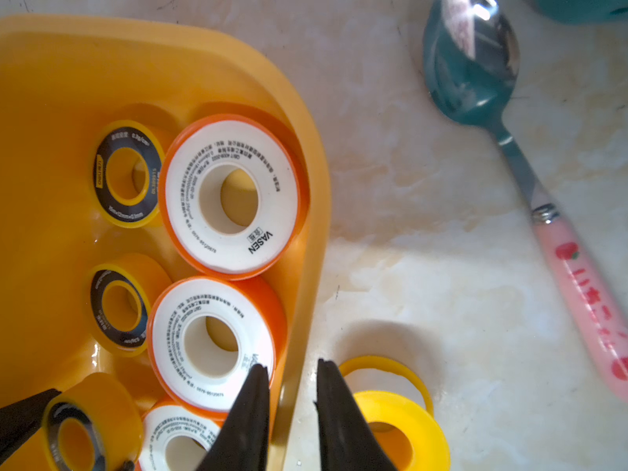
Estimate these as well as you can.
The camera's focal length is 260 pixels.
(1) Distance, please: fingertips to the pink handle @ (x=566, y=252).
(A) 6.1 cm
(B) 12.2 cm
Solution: B
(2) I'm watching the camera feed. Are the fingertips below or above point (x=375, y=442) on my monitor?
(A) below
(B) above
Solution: B
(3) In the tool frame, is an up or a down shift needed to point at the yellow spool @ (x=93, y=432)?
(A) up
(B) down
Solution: B
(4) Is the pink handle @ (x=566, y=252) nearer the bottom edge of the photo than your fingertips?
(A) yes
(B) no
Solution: B
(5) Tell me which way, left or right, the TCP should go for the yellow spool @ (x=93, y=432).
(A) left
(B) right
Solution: A
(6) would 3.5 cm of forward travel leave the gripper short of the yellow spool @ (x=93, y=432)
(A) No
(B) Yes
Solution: A
